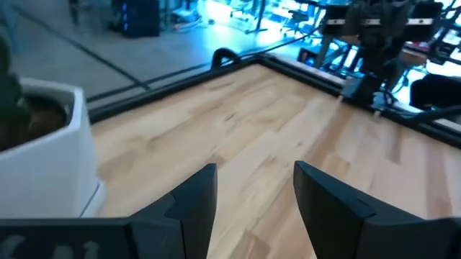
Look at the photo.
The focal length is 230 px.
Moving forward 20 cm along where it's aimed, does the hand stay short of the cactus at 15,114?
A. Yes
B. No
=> B
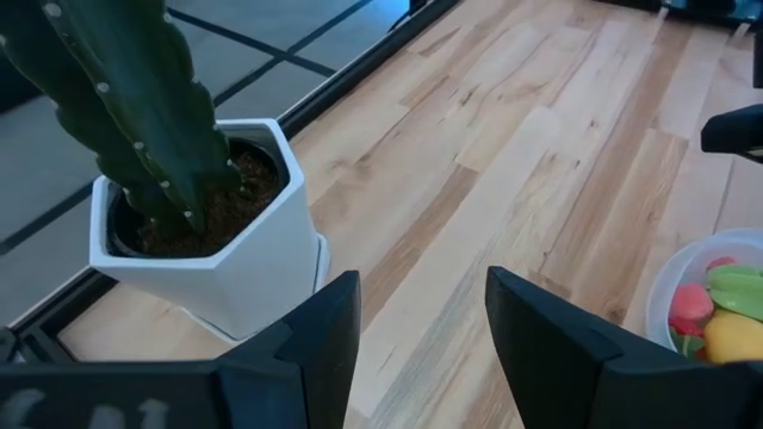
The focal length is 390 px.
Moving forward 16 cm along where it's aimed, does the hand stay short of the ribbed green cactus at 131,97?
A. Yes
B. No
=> B
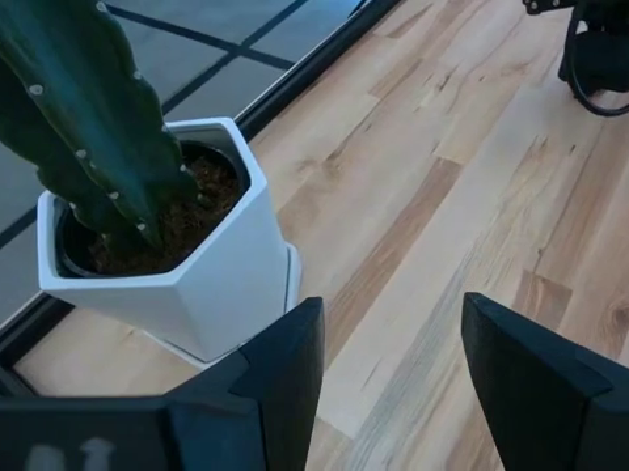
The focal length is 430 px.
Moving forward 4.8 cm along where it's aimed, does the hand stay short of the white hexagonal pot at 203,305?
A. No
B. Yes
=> B
